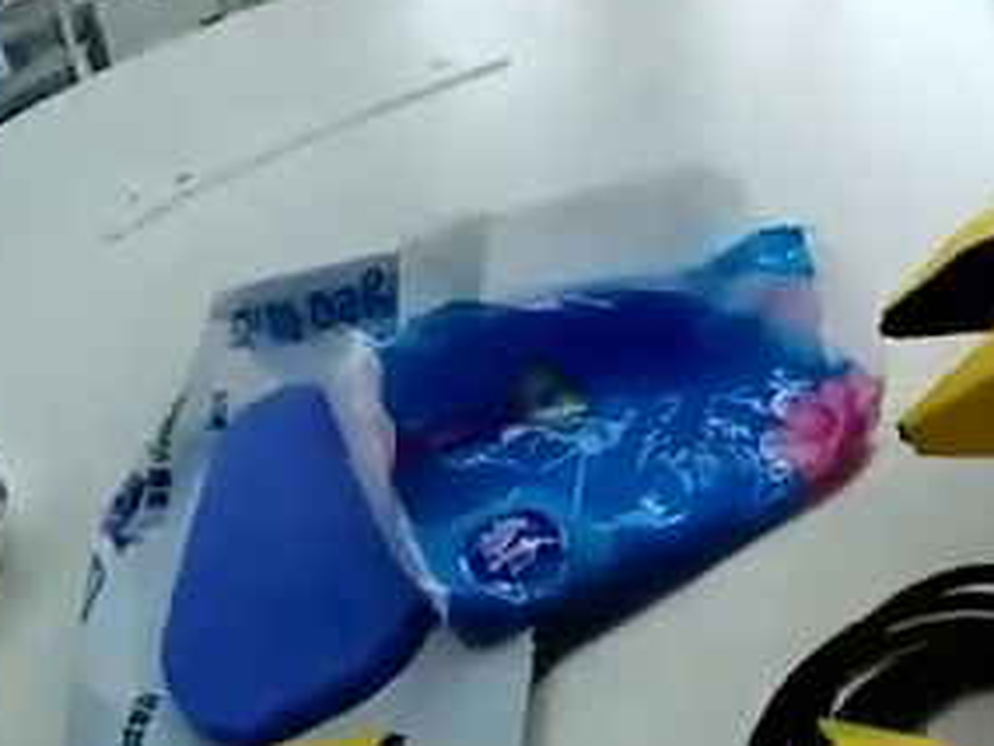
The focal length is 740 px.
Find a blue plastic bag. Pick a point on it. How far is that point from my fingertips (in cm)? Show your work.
Where the fingertips would meet: pixel (564, 711), depth ≈ 12.4 cm
Blue plastic bag: pixel (596, 439), depth ≈ 18.3 cm
Ahead = object depth − fingertip depth = 18.3 − 12.4 = 5.9 cm
Right of the fingertips ≈ 0.7 cm
Down from the fingertips ≈ -4.7 cm
Distance = √(ahead² + right² + down²) = √(5.9² + 0.7² + (-4.7)²) = 7.6 cm
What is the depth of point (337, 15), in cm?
66.4
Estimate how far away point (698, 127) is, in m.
0.362
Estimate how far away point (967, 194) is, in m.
0.306
